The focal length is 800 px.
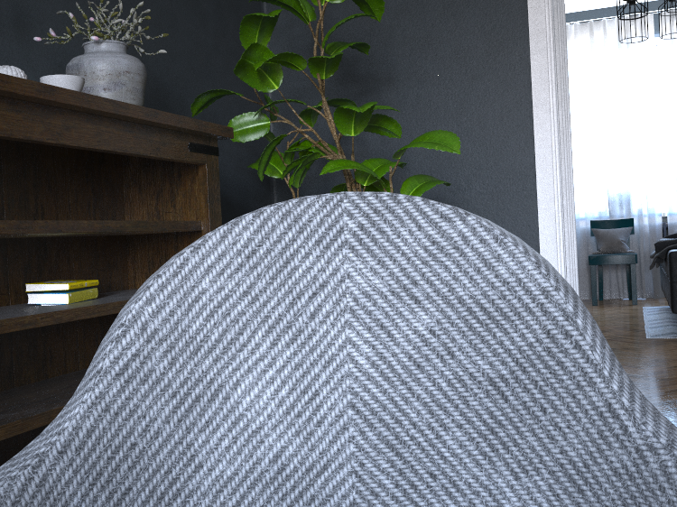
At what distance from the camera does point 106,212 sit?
281 cm

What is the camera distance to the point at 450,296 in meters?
0.78

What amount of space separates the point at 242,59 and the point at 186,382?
2133 millimetres

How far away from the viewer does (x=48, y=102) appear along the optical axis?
1.95m

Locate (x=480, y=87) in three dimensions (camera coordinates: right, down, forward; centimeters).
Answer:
(68, -79, 384)

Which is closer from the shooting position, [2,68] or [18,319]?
[18,319]

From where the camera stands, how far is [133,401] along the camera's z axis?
28.9 inches

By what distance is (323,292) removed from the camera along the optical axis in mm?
814

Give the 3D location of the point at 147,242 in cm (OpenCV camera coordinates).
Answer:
(-69, -4, 288)

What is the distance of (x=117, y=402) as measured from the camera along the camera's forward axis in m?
0.72

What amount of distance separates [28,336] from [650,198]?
6.73 meters

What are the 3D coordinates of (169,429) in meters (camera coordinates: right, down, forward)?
(-0.16, 0.17, 0.75)

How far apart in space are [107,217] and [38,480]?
2246mm

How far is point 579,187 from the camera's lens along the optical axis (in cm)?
806

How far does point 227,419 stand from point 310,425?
8 cm

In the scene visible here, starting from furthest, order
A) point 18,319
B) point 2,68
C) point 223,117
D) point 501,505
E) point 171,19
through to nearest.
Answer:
point 223,117 > point 171,19 > point 2,68 > point 18,319 > point 501,505

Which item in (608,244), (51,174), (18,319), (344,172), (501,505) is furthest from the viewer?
(608,244)

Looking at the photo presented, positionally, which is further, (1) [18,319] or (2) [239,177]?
(2) [239,177]

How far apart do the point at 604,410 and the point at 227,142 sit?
3267 millimetres

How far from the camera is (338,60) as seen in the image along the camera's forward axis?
291 cm

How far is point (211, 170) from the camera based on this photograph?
2752mm

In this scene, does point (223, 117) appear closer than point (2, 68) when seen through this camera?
No

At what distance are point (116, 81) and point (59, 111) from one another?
41 cm
